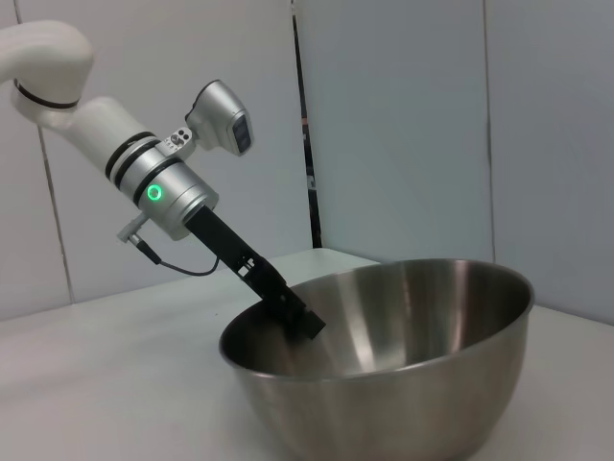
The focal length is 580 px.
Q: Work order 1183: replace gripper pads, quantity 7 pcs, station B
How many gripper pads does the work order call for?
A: 7 pcs
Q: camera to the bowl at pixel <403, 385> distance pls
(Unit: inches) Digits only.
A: 12.6
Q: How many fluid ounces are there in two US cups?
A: Two US cups equal 16 US fluid ounces.
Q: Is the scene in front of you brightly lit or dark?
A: Fairly brightly lit
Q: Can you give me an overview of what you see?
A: A shiny metal bowl rests on a white surface, with a white and silver robot arm reaching toward it from the left. The arm has a glowing green ring light and a black gripper that extends into the bowl. Pale panels stand in the background, with a narrow dark gap between them.
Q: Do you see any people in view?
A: No, nobody is visible.
